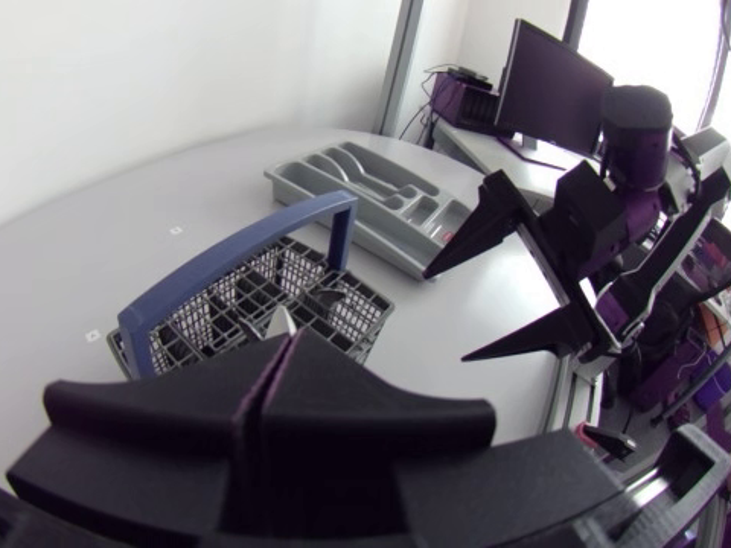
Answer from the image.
<question>Is the organizer at column 355, row 171 farther from the camera than the spot at column 521, row 343, or is it the other way around?</question>
<answer>organizer at column 355, row 171</answer>
<question>What's the distance to the spot at column 392, row 31 from the camera position? Report lengths in millimeters. A rough figure will do. Leave out the unit.</question>
<answer>1169</answer>
<question>The spot at column 392, row 426 further away than the spot at column 477, row 163? Return a boolean.</question>
<answer>false</answer>
<question>distance from camera to the spot at column 395, row 288? Report lengths in millimeters. A rough figure will do. Leave out the unit.</question>
<answer>525</answer>
